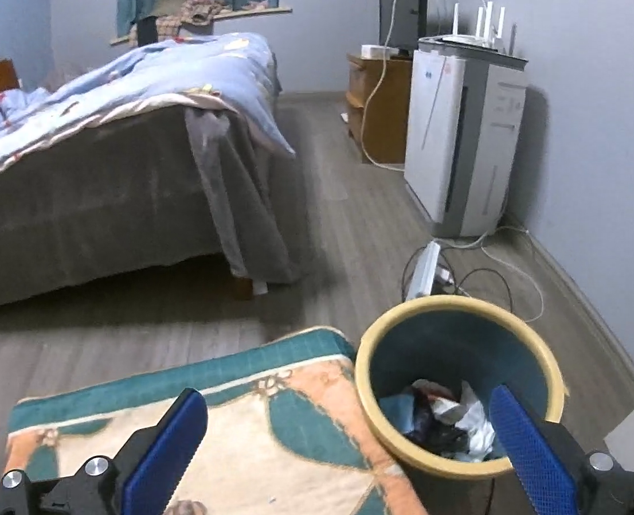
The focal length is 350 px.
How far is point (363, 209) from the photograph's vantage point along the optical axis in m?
1.233

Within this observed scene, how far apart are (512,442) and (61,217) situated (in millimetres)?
925

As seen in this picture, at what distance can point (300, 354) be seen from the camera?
0.426m

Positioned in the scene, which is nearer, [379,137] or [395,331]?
[395,331]

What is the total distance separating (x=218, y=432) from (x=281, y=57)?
3065 millimetres

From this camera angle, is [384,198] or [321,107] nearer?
[384,198]

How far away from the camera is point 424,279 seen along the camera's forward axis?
0.804m

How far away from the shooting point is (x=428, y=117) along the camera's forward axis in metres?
0.998

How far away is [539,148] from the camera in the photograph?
85.5cm

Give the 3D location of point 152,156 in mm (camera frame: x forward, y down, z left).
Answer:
(659, -214, 342)

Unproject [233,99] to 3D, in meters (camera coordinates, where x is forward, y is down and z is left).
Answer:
(0.672, -0.330, 0.179)

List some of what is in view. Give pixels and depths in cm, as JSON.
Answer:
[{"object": "patterned cushion", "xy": [258, 492], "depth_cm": 29.3}]

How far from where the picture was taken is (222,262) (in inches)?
39.41

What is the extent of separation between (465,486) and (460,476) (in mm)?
285

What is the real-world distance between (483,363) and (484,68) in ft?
2.457

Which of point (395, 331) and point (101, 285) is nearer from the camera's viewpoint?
point (395, 331)

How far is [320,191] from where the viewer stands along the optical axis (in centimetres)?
136.3

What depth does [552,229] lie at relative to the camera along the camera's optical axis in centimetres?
84.6
